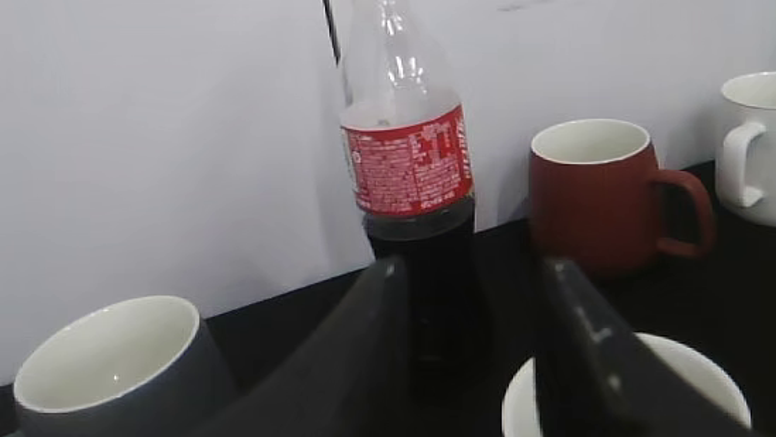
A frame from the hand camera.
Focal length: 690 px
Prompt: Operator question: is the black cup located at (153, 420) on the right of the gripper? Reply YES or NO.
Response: NO

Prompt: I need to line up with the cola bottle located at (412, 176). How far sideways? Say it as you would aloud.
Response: Left two centimetres

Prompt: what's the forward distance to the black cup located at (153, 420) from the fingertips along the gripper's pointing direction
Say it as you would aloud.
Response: Twelve centimetres

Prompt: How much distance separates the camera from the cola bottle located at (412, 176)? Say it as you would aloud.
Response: Thirty-two centimetres

